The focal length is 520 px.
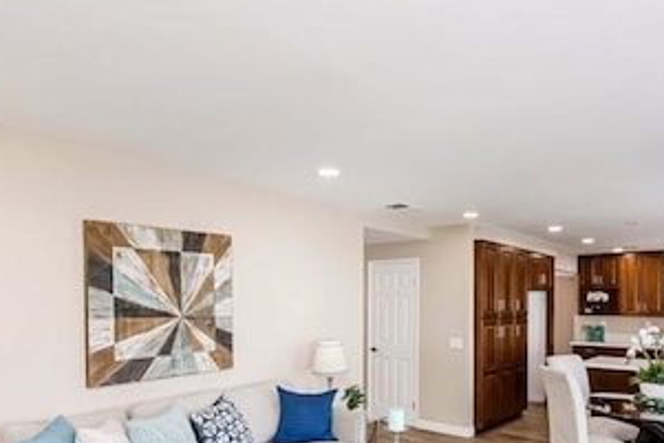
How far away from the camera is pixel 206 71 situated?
2283mm

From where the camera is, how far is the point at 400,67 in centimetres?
214

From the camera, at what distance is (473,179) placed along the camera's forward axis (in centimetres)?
383

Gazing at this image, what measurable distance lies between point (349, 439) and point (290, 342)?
106 cm

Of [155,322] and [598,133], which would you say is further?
[155,322]

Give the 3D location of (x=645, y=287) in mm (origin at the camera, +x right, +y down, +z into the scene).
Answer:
(4848, 1025, 7390)

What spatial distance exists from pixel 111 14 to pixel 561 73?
5.38ft

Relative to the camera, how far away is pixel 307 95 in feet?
8.08

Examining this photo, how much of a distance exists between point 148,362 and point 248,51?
2.19 metres

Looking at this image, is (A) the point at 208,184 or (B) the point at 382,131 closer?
(B) the point at 382,131

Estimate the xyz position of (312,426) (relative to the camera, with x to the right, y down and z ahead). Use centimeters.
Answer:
(-13, 149, 359)

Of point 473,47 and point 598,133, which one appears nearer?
point 473,47

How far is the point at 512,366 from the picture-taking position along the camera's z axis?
606 cm

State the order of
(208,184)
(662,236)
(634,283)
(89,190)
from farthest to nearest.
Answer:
(634,283) → (662,236) → (208,184) → (89,190)

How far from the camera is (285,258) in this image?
14.5 feet

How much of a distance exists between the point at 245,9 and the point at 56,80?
107 cm

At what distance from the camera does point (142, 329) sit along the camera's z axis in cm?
339

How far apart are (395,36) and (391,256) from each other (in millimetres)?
4641

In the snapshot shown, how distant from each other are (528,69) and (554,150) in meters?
1.18

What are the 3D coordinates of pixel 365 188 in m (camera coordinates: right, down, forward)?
(0.29, -0.23, 4.18)

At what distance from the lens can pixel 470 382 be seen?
5391mm

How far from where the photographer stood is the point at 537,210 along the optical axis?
4900mm

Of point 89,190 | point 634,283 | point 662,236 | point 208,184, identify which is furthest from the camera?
point 634,283
